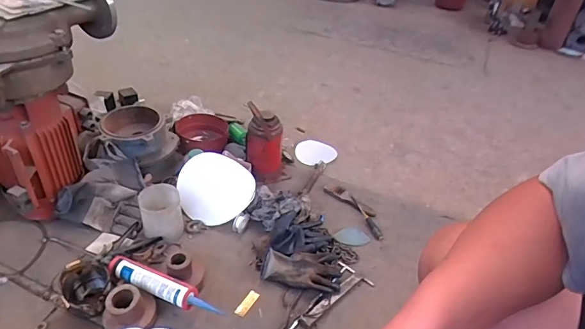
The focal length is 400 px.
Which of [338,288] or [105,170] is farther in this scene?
[105,170]

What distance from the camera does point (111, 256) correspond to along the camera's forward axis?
1.090 metres

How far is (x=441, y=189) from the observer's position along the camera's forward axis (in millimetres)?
1536

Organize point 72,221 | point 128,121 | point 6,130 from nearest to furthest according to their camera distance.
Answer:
point 6,130
point 72,221
point 128,121

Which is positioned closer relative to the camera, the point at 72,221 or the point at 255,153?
the point at 72,221

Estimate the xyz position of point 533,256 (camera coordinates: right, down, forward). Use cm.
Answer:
(23.1, 8.8, 37.9)

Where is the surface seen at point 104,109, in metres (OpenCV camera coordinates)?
(-0.669, -0.197, 1.407)

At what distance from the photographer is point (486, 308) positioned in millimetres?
379

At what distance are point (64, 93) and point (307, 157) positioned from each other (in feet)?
2.920

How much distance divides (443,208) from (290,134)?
0.736m

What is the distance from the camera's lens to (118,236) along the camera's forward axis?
119.1 cm

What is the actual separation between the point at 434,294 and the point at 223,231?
0.944 m

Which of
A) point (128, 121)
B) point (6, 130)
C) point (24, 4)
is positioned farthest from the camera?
point (128, 121)

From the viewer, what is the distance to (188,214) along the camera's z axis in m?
1.294

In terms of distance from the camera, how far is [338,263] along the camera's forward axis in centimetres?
115.0

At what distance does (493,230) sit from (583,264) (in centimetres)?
7.7

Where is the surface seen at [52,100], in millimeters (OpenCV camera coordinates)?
(-655, -176, 1082)

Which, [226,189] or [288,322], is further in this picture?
[226,189]

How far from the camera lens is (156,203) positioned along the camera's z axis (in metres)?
1.215

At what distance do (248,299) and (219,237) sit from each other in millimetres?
249

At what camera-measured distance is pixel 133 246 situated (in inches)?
43.40

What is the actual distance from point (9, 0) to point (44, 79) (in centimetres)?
18.7

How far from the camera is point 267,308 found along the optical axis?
1032 mm
